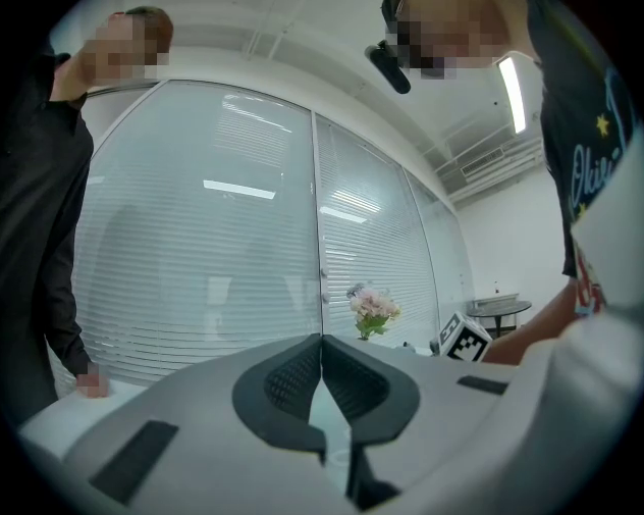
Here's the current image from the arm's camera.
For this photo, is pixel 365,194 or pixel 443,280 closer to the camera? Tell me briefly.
Pixel 365,194.
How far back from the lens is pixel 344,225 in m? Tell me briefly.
Estimated at 0.74 m.
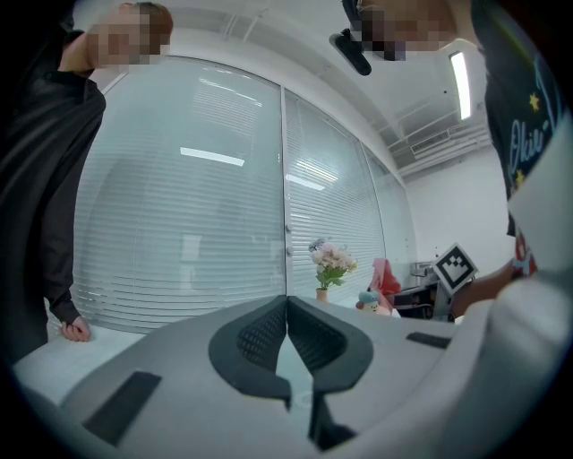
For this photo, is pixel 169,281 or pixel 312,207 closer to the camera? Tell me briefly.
Pixel 169,281.
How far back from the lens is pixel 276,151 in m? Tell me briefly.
Estimated at 0.65 m.
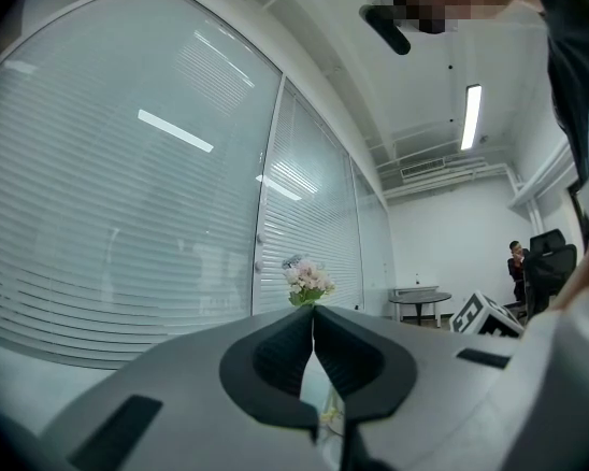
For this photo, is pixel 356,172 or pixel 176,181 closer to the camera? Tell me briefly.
Pixel 176,181.
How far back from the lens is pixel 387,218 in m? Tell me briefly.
Estimated at 2.95 m.
